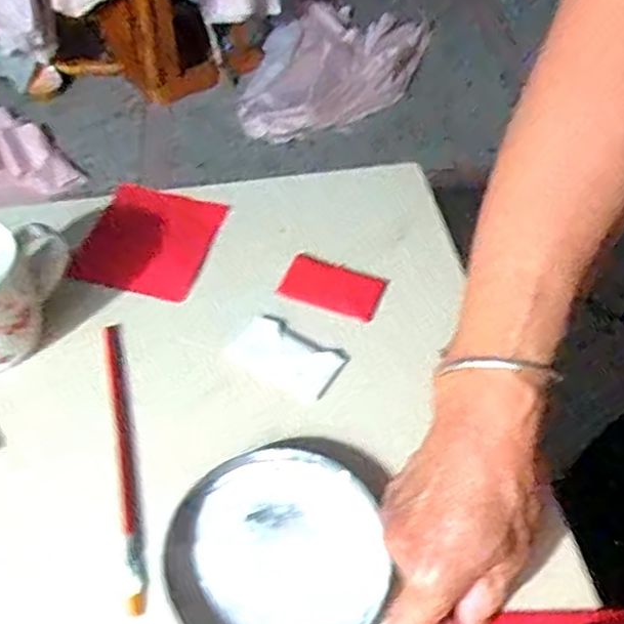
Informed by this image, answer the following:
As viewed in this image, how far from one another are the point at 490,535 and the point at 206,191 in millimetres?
376

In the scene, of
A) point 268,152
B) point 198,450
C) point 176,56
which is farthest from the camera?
point 176,56

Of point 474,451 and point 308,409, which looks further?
point 308,409

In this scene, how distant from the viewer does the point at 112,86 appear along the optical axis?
180.4 centimetres

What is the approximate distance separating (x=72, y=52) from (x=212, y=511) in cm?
160.5

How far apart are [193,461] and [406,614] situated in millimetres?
167

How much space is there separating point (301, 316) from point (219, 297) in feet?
0.208

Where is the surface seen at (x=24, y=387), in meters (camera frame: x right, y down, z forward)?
(-0.198, 0.052, 0.461)

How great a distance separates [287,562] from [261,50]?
5.707ft

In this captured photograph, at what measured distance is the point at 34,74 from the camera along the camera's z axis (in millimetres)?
1712

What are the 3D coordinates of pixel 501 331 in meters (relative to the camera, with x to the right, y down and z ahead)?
(0.089, 0.009, 0.321)

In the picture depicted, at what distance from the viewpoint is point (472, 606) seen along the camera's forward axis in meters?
0.345

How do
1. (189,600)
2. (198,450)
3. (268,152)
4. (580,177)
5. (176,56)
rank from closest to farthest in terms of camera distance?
(580,177)
(189,600)
(198,450)
(268,152)
(176,56)

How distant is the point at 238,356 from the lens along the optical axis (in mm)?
483

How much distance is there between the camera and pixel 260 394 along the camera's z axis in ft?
1.514

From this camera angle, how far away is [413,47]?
185.6 cm

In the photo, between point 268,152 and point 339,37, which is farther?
point 339,37

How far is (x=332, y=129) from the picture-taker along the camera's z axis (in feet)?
5.580

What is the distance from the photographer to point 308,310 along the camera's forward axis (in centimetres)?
50.6

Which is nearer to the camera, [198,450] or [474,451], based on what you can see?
[474,451]

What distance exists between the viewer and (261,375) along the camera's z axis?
0.472 metres

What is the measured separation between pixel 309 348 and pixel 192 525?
5.97 inches

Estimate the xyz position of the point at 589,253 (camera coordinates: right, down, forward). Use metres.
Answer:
(0.127, -0.026, 0.317)
